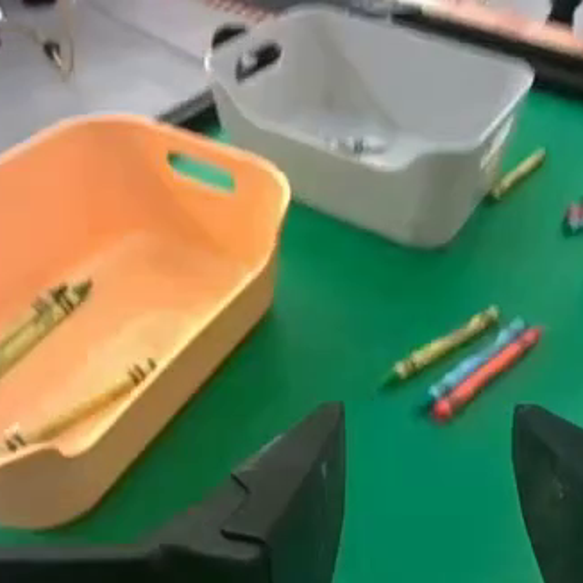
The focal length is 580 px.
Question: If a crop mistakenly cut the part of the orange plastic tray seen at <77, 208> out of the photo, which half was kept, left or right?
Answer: Right

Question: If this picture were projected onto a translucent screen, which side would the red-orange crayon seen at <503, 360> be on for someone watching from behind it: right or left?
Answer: Left

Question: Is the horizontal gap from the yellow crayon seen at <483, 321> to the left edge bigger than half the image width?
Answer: Yes

